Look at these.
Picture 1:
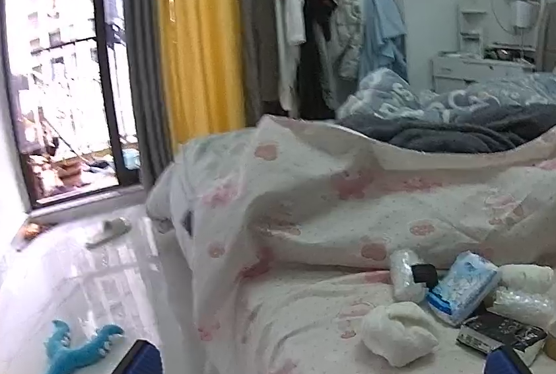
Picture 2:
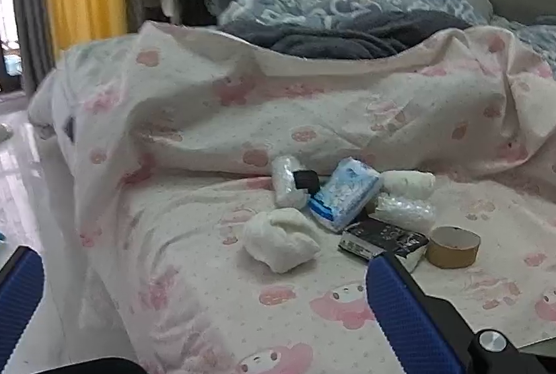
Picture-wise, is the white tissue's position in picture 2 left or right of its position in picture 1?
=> left
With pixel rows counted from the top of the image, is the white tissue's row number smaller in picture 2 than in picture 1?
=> yes
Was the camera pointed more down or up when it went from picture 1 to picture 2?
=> down
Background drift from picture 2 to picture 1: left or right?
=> right
